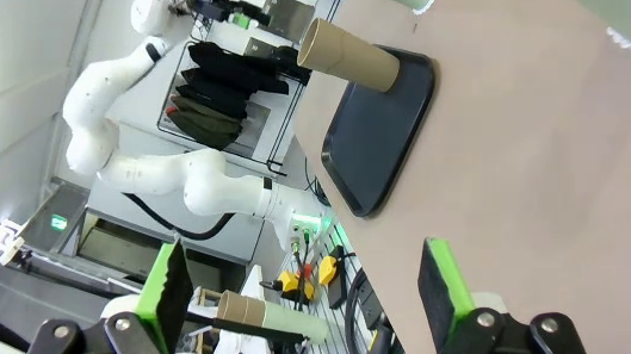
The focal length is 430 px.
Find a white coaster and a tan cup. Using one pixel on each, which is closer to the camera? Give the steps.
White coaster: pixel (629, 44), depth ≈ 27.5 cm
Tan cup: pixel (332, 50), depth ≈ 65.5 cm
Comparison: 27.5 < 65.5
Answer: white coaster
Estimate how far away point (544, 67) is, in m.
0.375
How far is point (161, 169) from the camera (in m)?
1.088
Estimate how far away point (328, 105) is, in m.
1.015
